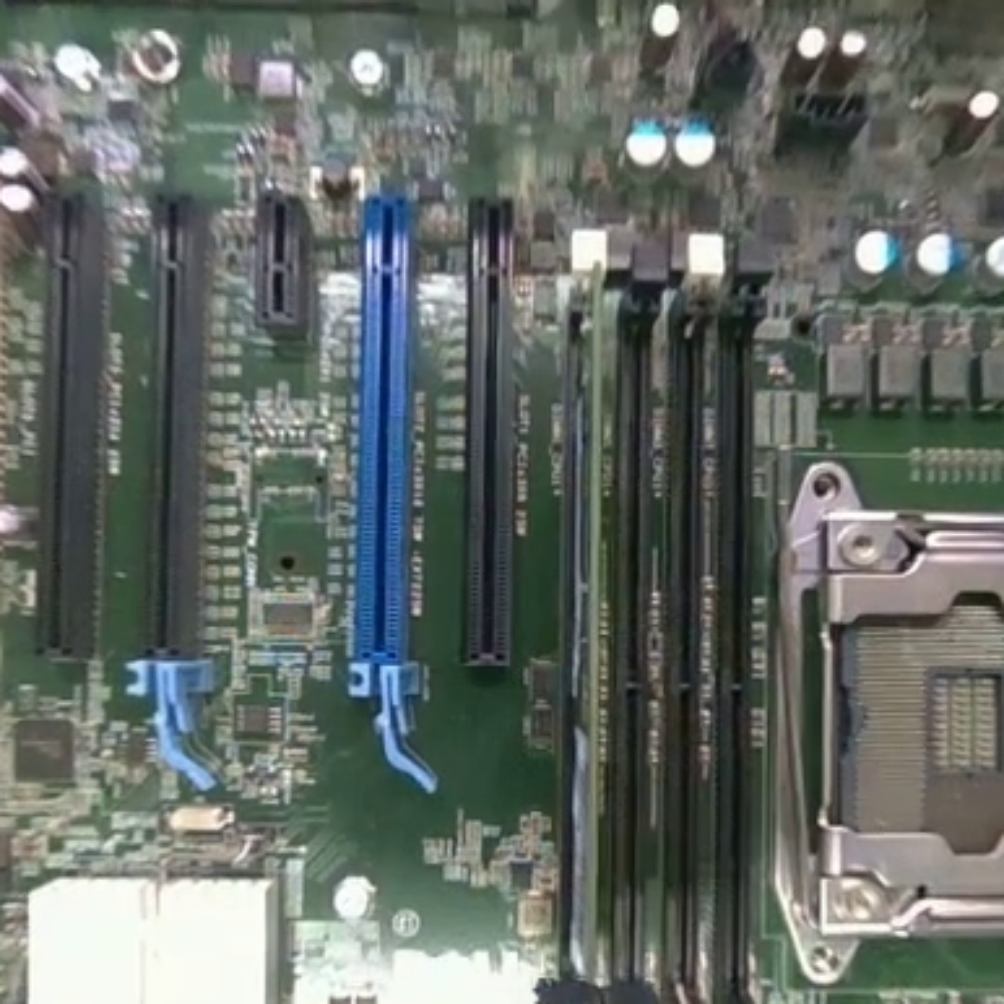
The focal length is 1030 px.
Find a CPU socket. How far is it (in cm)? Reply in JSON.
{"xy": [968, 719], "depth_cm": 20.2}
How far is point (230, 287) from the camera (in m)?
0.203
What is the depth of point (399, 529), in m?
0.197
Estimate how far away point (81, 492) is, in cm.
19.9
